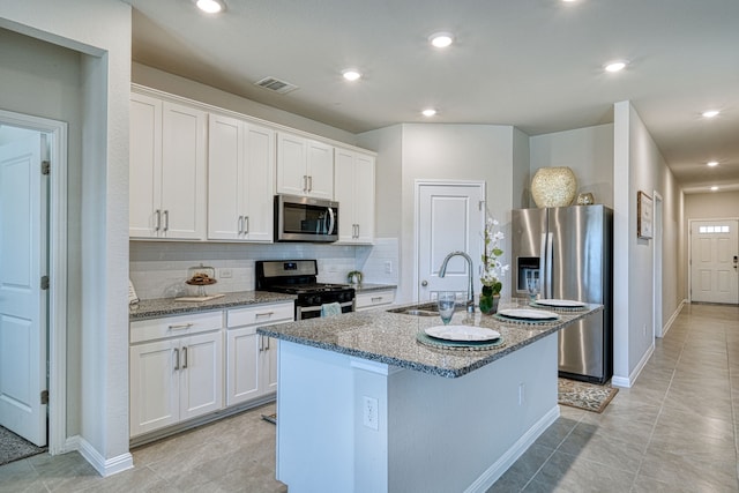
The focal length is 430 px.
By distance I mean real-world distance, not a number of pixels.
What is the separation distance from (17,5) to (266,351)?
2531 millimetres

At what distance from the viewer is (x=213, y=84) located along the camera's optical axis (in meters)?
3.66

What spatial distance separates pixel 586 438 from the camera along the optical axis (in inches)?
115

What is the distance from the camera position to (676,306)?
830cm

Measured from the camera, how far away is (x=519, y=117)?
14.7 ft

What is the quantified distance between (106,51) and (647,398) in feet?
15.3

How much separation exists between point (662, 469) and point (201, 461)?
271 centimetres

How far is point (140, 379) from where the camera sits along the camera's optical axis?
2.66m

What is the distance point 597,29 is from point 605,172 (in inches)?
97.6

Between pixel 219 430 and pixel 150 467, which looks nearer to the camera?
pixel 150 467

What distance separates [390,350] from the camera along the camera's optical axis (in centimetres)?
158

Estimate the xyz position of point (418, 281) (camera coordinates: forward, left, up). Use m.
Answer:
(4.70, -0.53, -0.38)

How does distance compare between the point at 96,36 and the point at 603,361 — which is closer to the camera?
the point at 96,36

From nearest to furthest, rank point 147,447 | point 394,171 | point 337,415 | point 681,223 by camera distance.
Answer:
1. point 337,415
2. point 147,447
3. point 394,171
4. point 681,223

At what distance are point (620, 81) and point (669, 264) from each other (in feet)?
16.1

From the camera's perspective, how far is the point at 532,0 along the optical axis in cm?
235

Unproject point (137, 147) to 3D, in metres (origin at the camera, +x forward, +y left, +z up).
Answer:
(2.89, 1.55, 0.66)

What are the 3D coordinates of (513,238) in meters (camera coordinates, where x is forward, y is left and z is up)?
(4.66, -1.55, 0.09)

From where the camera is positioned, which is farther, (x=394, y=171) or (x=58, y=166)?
(x=394, y=171)

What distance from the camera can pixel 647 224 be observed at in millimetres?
4762

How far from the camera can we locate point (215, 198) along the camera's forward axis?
11.0 ft

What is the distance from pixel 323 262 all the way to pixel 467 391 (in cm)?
281

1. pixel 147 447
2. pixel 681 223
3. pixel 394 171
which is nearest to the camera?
pixel 147 447
